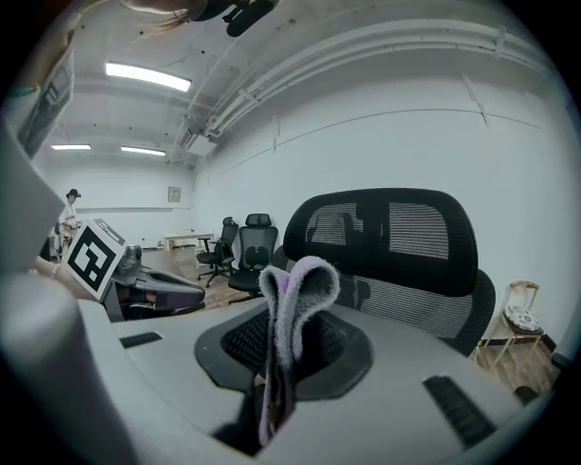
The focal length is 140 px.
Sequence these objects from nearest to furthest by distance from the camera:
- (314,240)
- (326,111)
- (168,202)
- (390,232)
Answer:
(390,232) → (314,240) → (326,111) → (168,202)

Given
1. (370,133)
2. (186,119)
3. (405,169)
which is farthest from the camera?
(186,119)

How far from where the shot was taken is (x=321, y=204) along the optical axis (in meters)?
0.292

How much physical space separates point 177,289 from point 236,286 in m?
1.244

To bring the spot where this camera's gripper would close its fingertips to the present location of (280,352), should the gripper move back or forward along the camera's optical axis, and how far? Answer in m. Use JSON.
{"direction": "back", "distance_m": 0.039}

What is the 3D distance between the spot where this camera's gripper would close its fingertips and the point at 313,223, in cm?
20.9

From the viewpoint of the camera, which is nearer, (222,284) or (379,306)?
(379,306)

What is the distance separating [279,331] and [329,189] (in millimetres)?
1407

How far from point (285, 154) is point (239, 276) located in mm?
1602

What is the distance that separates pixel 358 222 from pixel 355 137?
135.2cm

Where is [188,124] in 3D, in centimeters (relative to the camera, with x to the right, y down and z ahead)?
(-212.6, -219.9, 203.5)

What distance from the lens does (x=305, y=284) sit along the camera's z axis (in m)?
0.085

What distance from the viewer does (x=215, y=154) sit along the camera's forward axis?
3066 mm

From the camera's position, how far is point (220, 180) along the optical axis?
2821 mm

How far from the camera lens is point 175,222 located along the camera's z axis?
13.056ft

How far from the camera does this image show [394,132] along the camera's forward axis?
2.974 feet

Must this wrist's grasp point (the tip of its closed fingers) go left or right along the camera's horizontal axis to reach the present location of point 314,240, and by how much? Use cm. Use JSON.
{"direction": "right", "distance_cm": 5.8}

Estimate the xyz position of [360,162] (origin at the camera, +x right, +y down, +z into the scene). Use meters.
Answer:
(0.649, -0.640, 1.126)

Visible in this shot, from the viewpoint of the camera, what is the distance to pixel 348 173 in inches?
47.50

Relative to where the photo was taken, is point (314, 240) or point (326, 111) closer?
point (314, 240)

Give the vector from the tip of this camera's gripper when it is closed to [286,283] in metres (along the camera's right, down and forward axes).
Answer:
(0.004, -0.019, -0.021)

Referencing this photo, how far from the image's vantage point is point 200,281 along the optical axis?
2009mm

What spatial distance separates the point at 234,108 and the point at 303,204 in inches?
96.89

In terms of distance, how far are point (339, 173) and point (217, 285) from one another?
7.538 ft

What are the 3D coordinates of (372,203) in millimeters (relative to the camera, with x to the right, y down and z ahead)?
(157, -52, 240)

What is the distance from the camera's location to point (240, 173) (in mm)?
2316
